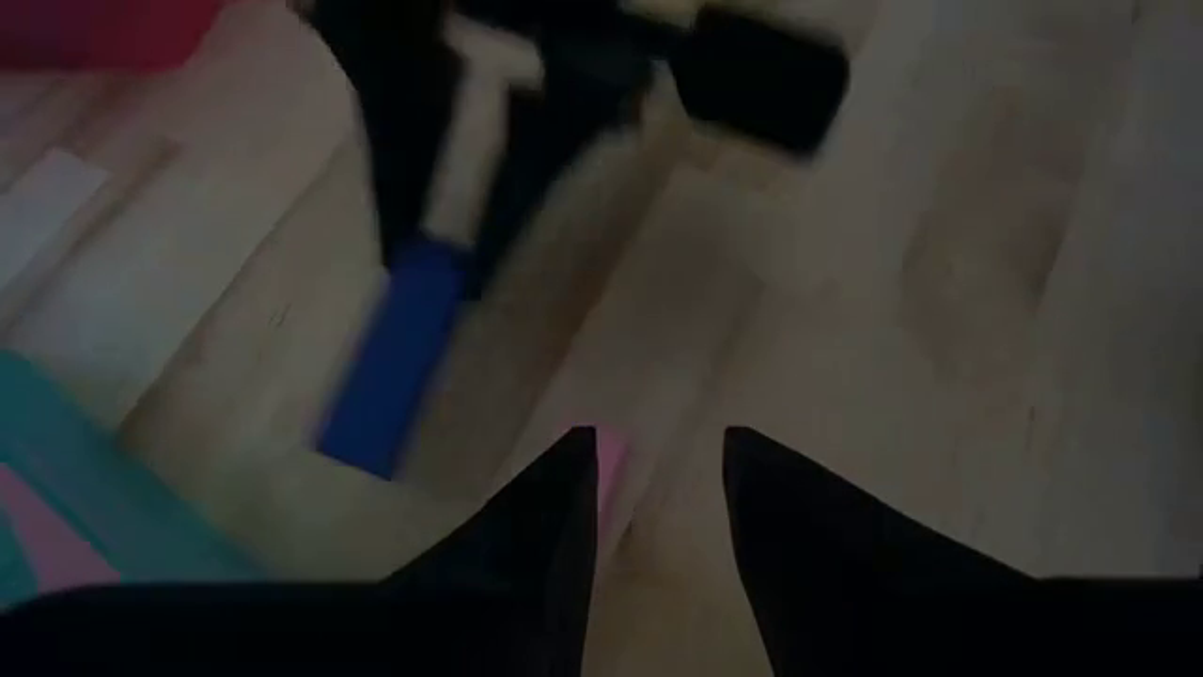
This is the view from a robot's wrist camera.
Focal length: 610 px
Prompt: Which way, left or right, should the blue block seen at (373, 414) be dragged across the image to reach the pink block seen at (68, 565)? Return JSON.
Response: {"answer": "left"}

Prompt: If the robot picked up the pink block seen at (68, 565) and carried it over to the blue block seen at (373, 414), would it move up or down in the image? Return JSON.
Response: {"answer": "up"}

